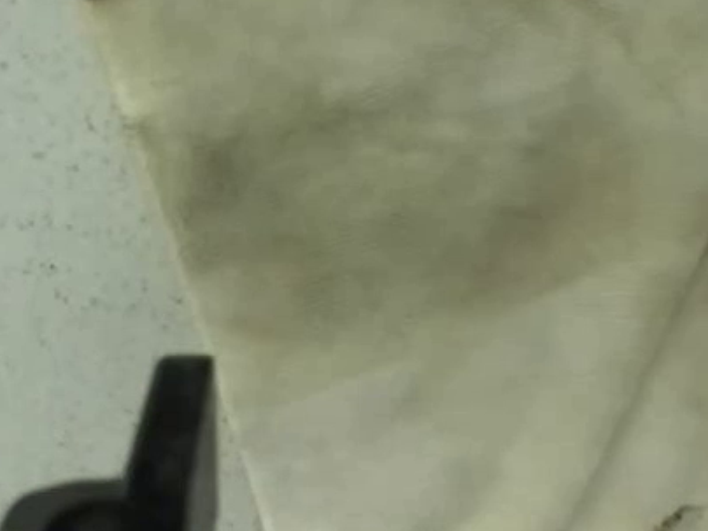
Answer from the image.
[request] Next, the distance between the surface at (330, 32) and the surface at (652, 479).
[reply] Somewhere around 18.3 cm.
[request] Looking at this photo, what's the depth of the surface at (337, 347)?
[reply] Approximately 38.1 cm.
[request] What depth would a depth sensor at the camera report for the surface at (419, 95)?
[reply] Roughly 34.7 cm.
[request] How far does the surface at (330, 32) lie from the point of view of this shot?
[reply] Around 33.5 cm.
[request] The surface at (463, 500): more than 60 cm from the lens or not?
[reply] No.
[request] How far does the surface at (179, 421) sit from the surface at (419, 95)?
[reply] Around 22.2 cm, point to point.
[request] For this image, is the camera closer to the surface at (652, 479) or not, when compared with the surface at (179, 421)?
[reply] No.
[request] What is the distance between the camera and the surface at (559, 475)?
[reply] Roughly 41.1 cm.
